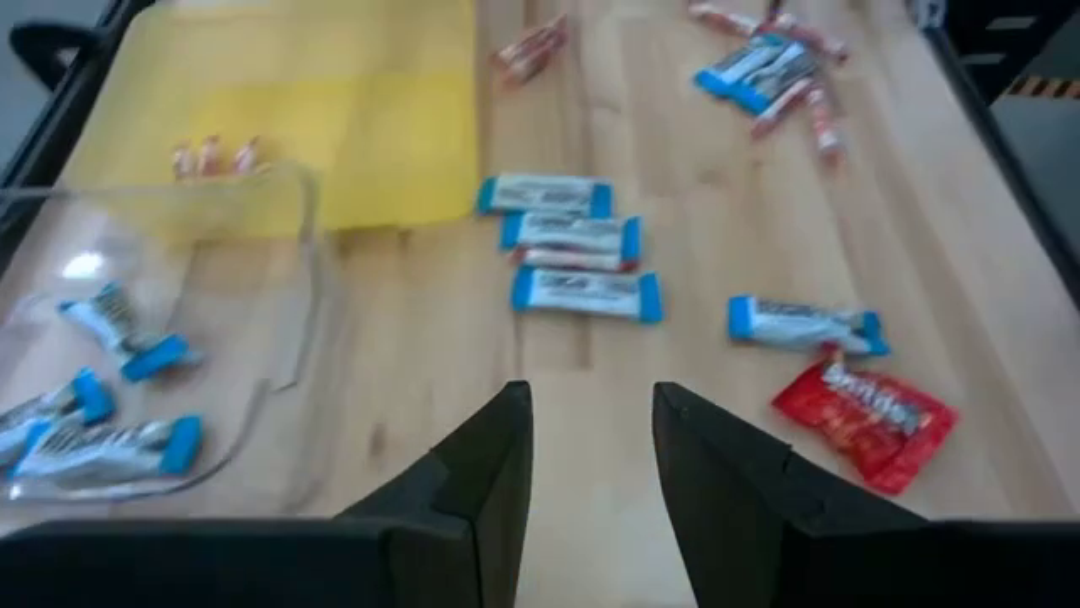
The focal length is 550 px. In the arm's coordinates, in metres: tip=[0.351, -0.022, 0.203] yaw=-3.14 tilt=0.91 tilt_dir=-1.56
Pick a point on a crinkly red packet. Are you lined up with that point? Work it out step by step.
Crinkly red packet: at (880, 419)
Going straight down, the gripper lands at: (570, 558)
Gap right in the image ≈ 0.174 m
Gap up in the image ≈ 0.068 m
Image right, in the arm's axes = (cos(yaw), sin(yaw)) = (cos(-3.14), sin(-3.14)) = (-1.000, -0.002)
Image up, in the arm's axes = (-sin(yaw), cos(yaw)) = (0.002, -1.000)
Move = gap right × image right + gap up × image up = 0.174 × (-1.000, -0.002) + 0.068 × (0.002, -1.000) = (-0.174, -0.068) m
New position = tip + move = (0.351, -0.022) + (-0.174, -0.068) = (0.177, -0.090) m
Distance to move = √((-0.174)² + (-0.068)²) = 0.187 m
Lined up (within 0.02 m)? 0.187 ≥ 0.02, so no
